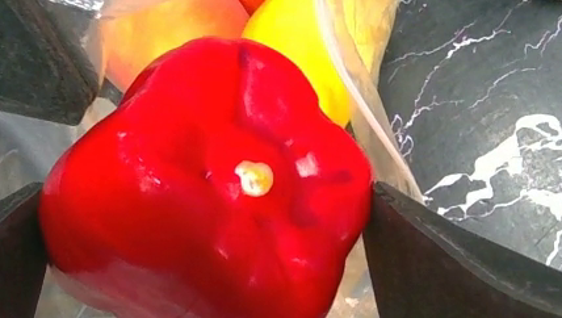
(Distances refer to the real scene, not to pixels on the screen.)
pixel [168, 209] distance from pixel [82, 154]: 2.2 cm.
line length pixel [520, 185] to pixel [395, 42]: 10.1 cm.
pixel [280, 66] depth: 13.0 cm.
lens-to-pixel [503, 201] distance: 31.4 cm.
pixel [395, 42] vs pixel [168, 209] depth delta: 22.5 cm.
lens-to-pixel [520, 185] distance: 31.2 cm.
pixel [412, 155] z-depth: 32.6 cm.
distance camera to pixel [82, 154]: 11.2 cm.
